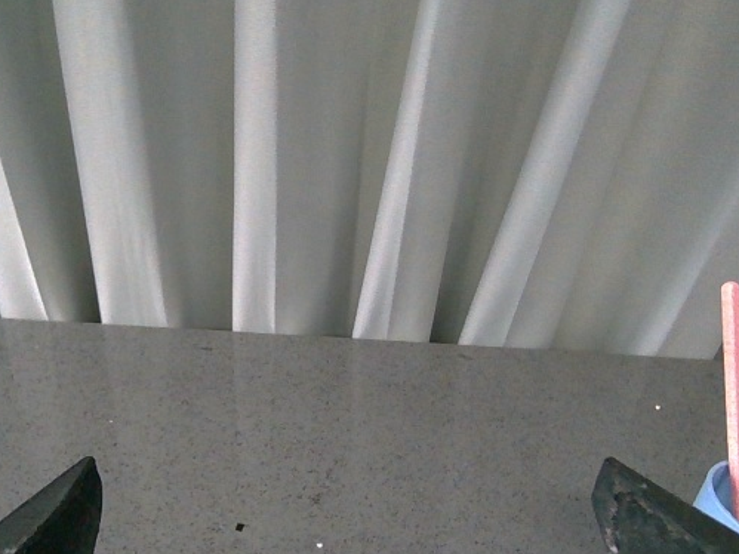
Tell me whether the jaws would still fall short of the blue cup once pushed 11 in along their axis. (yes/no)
no
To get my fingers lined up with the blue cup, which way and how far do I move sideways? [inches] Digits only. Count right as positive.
+9.1
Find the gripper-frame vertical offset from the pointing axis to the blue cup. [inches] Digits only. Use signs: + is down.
+6.5
